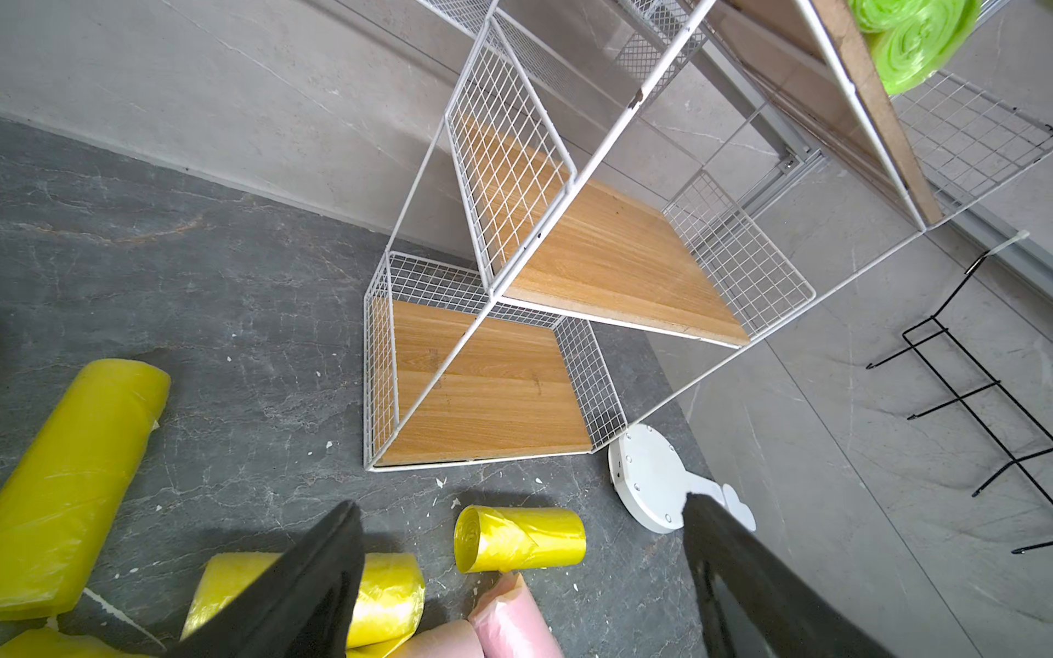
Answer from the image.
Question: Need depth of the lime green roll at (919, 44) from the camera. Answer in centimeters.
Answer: 17

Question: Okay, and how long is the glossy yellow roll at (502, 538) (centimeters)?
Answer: 13

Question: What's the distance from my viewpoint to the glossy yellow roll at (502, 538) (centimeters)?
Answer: 33

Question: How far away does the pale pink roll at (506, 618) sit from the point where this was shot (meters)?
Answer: 0.30

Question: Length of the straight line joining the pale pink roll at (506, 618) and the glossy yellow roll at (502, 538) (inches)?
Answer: 2

